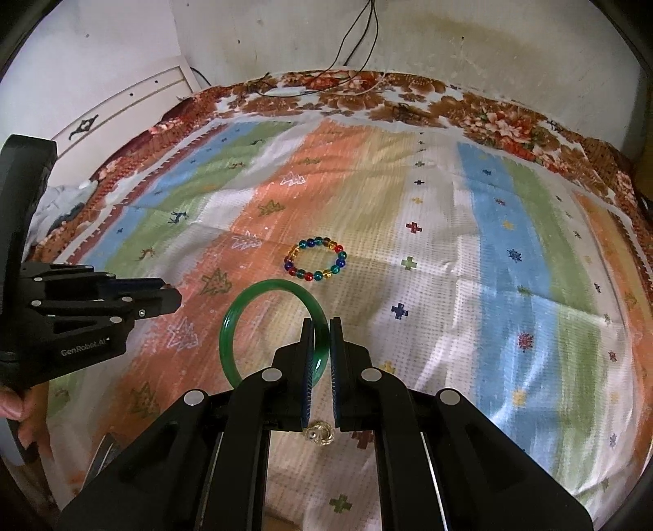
1. Identify the one closer to the camera: pixel column 188, row 320 or pixel column 419, row 408.
A: pixel column 188, row 320
B: pixel column 419, row 408
B
2. Now determine: pixel column 508, row 382 or pixel column 335, row 135, which is farther from the camera?
A: pixel column 335, row 135
B: pixel column 508, row 382
A
3. Please tell me the depth of pixel column 207, row 101 as seen from the camera.
A: 74.7 cm
B: 35.5 cm
A
4. Does pixel column 165, row 347 lie farther from the camera than pixel column 152, row 311?
A: Yes
B: No
A
